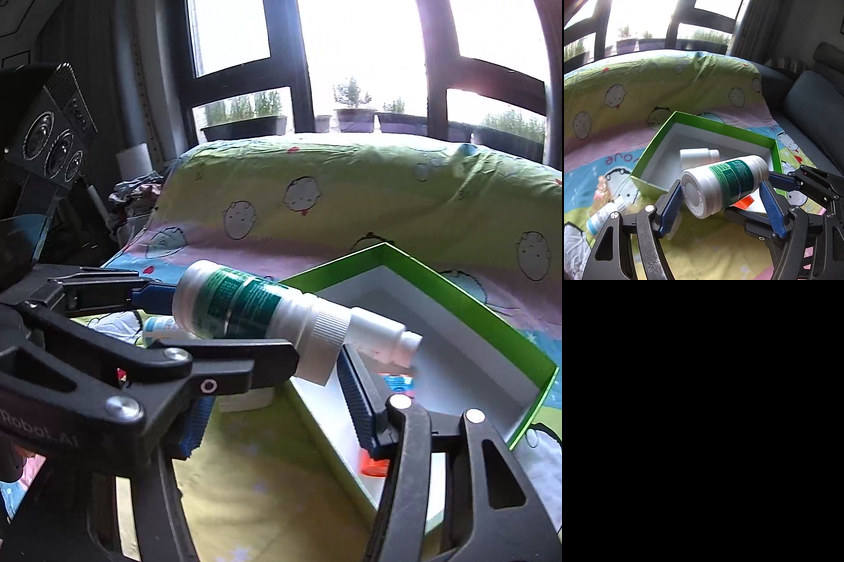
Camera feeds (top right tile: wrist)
camera-to-plain white bottle at 699,156 distance ... 27.6 centimetres
measured depth of the grey sofa at 827,107 ... 52.6 centimetres
the green-labelled white bottle at 724,185 width ... 3.8 centimetres
far object the open green box at 702,123 vs the green-labelled white bottle at 724,185 ... The open green box
